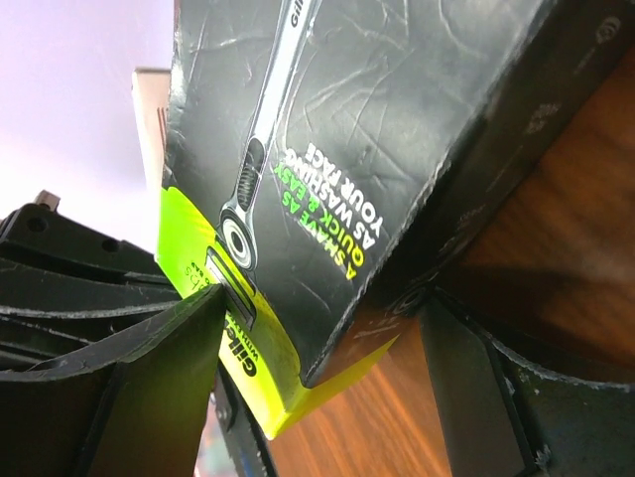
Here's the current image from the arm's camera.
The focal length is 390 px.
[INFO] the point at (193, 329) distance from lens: 4.4 in
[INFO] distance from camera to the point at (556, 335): 4.3 in
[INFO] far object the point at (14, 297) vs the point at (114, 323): The point at (114, 323)
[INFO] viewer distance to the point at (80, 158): 21.7 in
